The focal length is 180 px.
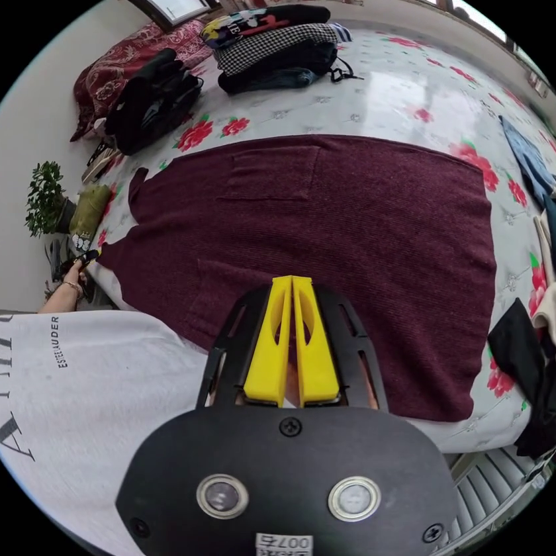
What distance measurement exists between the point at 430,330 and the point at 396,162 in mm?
383

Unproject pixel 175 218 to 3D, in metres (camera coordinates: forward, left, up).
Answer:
(0.491, 0.309, 0.180)

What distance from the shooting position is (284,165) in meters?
0.41

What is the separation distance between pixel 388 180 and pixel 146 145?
1141 millimetres

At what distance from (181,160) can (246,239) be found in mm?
485

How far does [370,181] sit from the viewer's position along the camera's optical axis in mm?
347

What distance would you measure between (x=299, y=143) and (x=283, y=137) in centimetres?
6.2

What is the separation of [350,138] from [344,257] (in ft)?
1.08

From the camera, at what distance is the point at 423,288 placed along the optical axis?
0.29 meters

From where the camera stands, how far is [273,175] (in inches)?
16.29

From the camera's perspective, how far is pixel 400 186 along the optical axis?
1.072 ft

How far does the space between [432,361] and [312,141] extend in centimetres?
57.4

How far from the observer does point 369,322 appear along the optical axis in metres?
0.31

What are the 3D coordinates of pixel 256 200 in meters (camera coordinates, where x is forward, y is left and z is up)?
(0.418, 0.052, 0.183)

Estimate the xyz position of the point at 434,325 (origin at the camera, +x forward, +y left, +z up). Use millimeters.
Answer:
(274, -303, -90)

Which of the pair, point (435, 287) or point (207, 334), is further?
point (207, 334)

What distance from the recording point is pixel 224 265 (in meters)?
0.41

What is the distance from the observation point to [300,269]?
36.8 centimetres

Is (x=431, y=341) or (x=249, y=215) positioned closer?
(x=431, y=341)

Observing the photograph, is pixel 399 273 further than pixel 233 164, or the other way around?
pixel 233 164

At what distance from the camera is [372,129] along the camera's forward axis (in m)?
0.38
